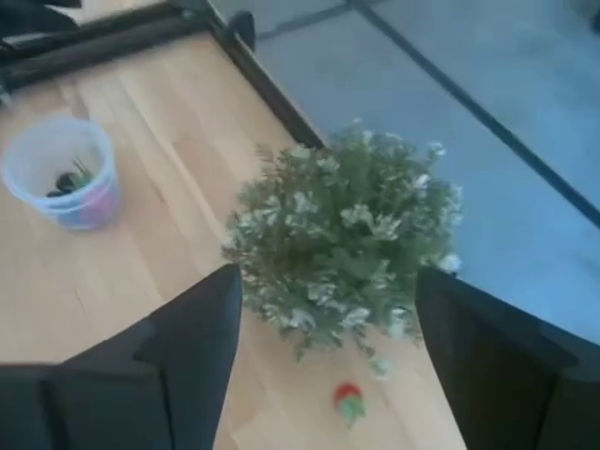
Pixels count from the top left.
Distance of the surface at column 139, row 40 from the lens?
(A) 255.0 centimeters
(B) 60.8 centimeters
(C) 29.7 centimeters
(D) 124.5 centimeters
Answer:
(B)
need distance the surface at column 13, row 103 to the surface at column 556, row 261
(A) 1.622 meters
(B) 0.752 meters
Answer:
(A)
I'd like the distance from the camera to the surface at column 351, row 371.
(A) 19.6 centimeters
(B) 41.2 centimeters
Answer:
(B)
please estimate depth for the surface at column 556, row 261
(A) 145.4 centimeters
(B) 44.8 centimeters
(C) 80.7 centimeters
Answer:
(A)
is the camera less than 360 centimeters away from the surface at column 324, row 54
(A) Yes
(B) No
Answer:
(A)
